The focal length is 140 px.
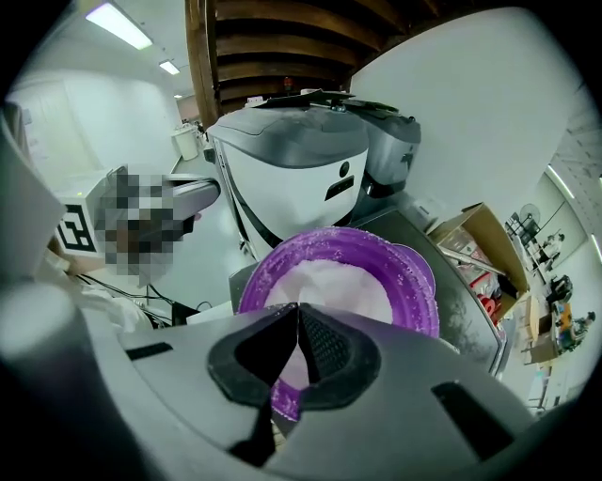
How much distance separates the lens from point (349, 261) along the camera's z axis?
0.508 ft

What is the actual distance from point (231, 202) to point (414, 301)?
0.693 metres

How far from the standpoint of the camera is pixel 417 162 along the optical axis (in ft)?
3.049

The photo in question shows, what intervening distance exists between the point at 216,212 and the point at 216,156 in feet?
4.283

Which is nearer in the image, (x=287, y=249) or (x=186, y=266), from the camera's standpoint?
(x=287, y=249)

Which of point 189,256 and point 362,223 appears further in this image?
point 189,256

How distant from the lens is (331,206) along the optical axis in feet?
1.630

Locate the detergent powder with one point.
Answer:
(329, 281)

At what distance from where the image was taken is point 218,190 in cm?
14.3

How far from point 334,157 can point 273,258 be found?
13.69 inches

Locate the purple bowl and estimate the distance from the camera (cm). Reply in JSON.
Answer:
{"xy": [419, 281], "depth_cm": 10.9}

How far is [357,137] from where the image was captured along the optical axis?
37.4 cm

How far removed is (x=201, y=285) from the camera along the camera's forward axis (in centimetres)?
104.6

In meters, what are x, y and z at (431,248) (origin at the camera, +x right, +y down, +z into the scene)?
(0.367, 0.038, 0.315)

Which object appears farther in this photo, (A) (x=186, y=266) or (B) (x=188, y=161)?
(B) (x=188, y=161)

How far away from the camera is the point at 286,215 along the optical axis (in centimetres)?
43.3

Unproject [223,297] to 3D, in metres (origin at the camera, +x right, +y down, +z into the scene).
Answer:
(-0.615, 0.500, 0.999)

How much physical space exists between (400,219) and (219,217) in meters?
1.699

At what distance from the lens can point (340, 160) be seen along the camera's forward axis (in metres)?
0.376
